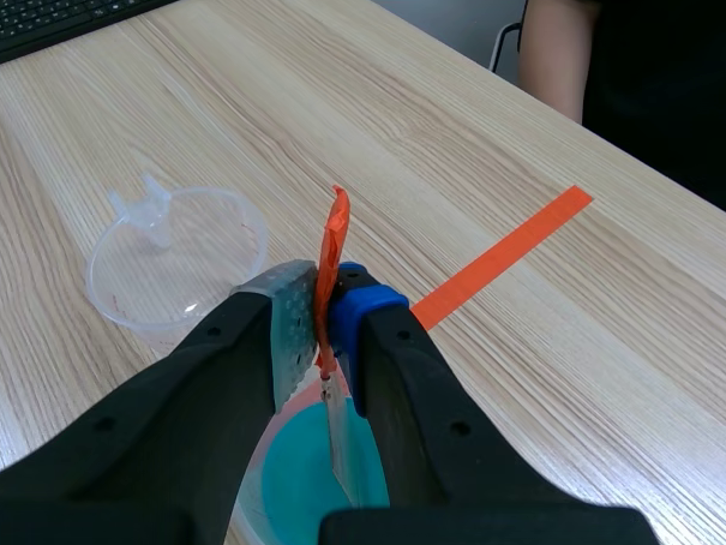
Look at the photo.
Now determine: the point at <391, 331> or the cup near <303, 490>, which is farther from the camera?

the cup near <303, 490>

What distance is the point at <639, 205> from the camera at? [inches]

approx. 14.3 in

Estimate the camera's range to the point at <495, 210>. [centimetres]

approx. 36.5 cm

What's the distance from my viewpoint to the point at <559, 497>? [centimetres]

approx. 5.6 cm

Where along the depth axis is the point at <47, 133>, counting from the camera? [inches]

approx. 17.3 in

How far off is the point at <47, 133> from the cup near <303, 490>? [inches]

approx. 16.2 in

